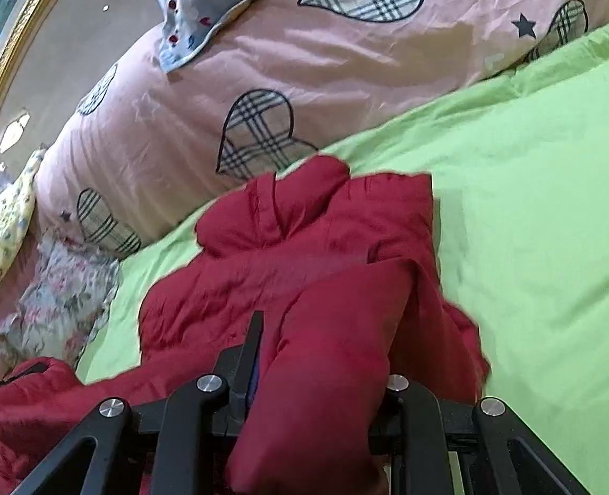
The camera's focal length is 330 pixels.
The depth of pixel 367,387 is 3.1 in.
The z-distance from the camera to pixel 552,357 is 6.9 in.
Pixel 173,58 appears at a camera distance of 16.4 in.
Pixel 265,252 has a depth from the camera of 13.6 in.
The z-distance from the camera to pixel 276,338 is 4.0 in.
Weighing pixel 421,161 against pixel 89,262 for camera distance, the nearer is pixel 421,161.
